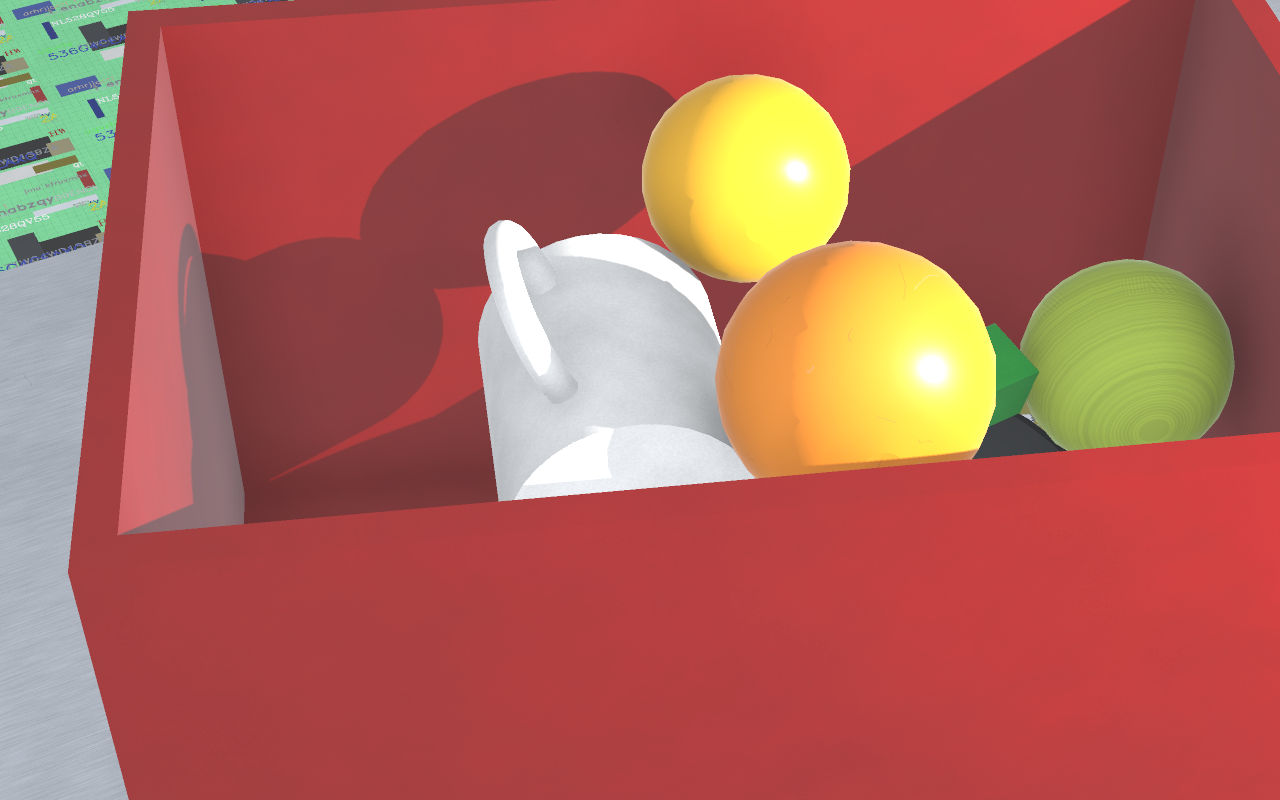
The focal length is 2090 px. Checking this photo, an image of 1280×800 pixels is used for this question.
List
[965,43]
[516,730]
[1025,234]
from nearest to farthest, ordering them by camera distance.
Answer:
[516,730]
[965,43]
[1025,234]

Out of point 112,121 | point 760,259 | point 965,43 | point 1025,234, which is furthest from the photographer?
point 112,121

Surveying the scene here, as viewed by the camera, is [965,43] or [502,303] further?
[965,43]

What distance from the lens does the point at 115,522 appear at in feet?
1.711

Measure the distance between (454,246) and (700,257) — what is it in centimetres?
12.6

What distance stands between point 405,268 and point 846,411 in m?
0.256

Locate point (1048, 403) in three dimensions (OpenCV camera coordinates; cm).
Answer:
(14.0, 0.1, 71.5)

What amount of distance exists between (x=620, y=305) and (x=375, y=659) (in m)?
0.159

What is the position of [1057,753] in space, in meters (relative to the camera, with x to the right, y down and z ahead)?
(0.121, 0.103, 0.607)

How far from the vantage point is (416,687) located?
0.553 metres

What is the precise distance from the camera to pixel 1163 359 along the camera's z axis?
2.279 ft

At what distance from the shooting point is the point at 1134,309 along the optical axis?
69.9 cm

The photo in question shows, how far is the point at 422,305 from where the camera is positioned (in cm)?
78.6

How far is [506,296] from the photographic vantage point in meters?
0.613

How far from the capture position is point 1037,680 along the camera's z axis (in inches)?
22.97

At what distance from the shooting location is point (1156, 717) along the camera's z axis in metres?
0.601

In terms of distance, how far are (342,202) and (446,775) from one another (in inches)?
9.85

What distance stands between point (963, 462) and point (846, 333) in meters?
0.053

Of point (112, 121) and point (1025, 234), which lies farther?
point (112, 121)

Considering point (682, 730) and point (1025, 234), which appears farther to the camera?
point (1025, 234)

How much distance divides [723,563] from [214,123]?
0.285 m

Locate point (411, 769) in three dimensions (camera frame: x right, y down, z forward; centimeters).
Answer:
(-6.3, 10.2, 57.5)

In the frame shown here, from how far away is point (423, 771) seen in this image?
57.6 cm
